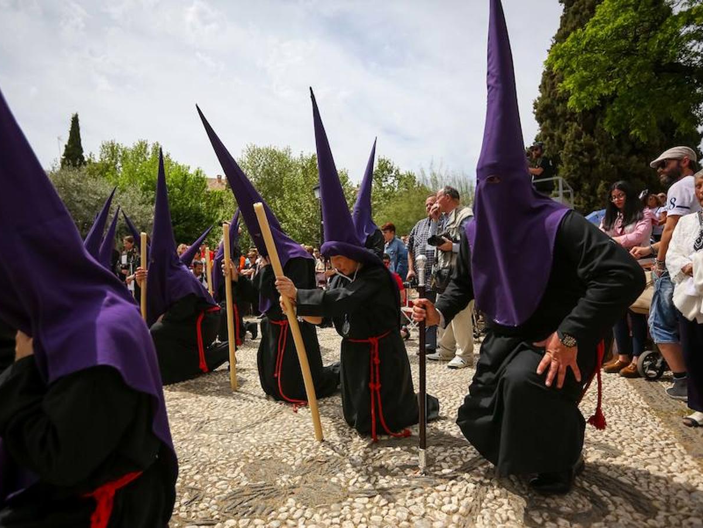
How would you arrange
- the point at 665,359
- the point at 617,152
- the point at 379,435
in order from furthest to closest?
the point at 617,152, the point at 665,359, the point at 379,435

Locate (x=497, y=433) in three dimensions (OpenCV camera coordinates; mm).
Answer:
(899, 1046, 2959)

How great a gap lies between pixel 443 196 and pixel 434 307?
10.7 feet

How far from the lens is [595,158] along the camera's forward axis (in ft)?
71.1

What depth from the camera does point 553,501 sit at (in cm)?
282

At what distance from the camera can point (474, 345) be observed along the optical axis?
766 centimetres

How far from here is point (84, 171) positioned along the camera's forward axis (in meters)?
33.0

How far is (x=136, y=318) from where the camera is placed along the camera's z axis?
177 centimetres

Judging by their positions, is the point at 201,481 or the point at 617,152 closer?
the point at 201,481

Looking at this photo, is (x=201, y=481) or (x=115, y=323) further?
(x=201, y=481)

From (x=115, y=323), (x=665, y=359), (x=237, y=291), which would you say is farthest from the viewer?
(x=237, y=291)

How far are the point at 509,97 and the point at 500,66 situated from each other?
8.1 inches

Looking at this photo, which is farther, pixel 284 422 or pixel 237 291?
pixel 237 291

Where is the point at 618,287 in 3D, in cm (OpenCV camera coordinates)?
(137, 12, 247)

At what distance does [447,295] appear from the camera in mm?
3453

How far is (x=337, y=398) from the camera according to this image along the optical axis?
5197 mm

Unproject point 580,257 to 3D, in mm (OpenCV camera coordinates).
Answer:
(1265, -34, 2659)

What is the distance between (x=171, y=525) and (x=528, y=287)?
8.32 feet

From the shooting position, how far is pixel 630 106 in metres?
14.5

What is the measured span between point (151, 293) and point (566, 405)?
5311 mm

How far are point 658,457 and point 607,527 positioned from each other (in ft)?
3.68

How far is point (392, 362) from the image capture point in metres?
4.07

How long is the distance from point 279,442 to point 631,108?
1519 centimetres
